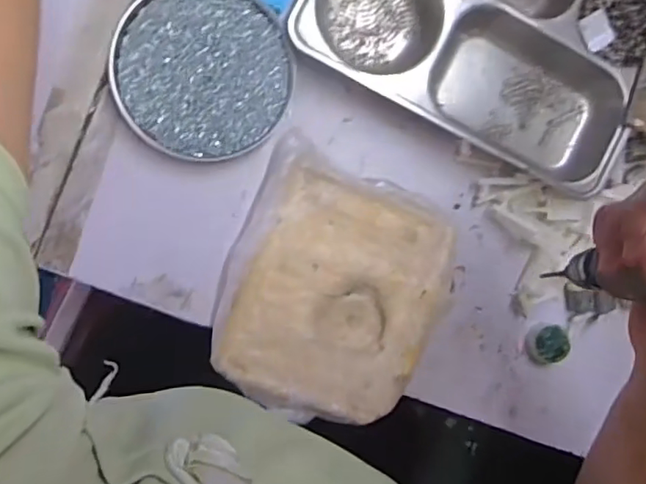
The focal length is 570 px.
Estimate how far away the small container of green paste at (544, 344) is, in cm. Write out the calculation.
Opposite edges: (524, 344), (570, 344)
Real size ≈ 4.0 cm
Size in the image = 570 − 524 = 46 px
Depth = focal length × real size ÷ size in the image = 570 × 4.0 ÷ 46 = 49.6 cm
